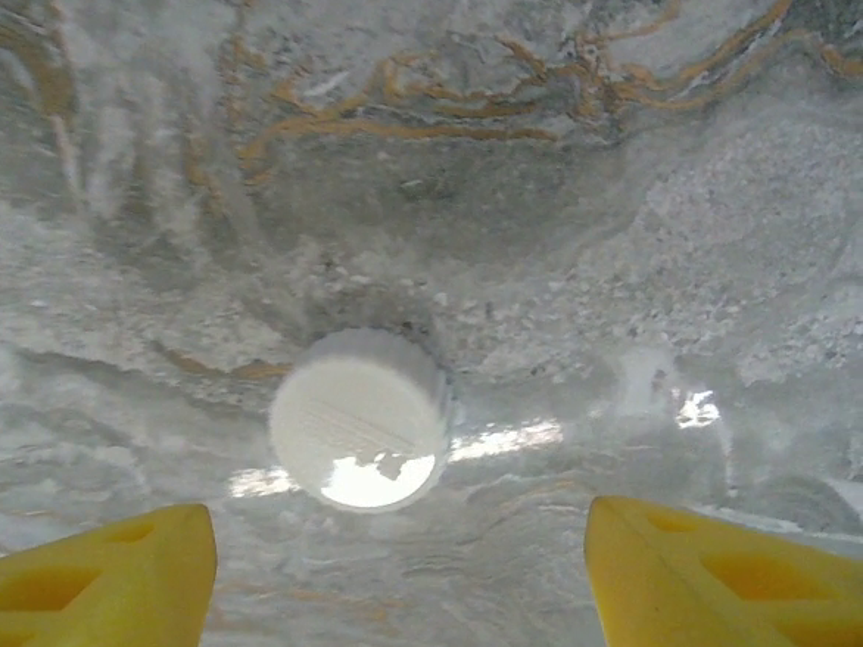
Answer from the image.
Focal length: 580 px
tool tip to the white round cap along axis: 3 cm.
